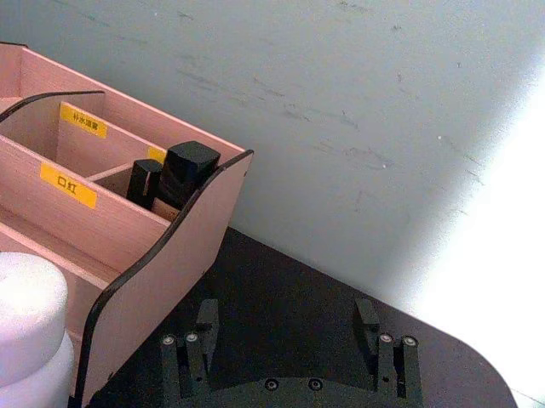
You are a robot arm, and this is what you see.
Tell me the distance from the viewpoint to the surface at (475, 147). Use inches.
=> Roughly 13.7 in.
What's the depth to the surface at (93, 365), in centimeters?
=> I'd estimate 19.2 cm.
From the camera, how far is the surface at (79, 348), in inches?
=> Approximately 8.1 in.
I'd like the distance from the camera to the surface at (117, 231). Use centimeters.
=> Close to 23.8 cm.
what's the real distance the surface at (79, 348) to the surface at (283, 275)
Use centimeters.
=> The distance is about 23.3 cm.
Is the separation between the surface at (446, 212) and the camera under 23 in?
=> Yep
